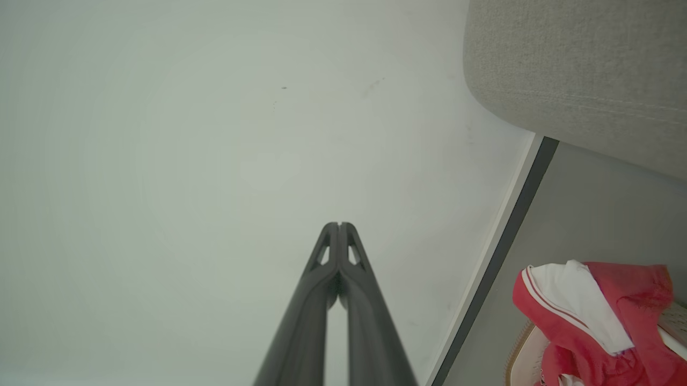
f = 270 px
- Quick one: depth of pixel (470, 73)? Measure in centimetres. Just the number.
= 34.0
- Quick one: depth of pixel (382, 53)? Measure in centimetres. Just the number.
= 47.3
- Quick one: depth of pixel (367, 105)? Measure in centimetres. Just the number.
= 51.3
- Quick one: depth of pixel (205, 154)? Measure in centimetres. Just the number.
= 53.7
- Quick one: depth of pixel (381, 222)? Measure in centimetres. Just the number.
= 63.4
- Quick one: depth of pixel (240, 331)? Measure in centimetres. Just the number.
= 78.1
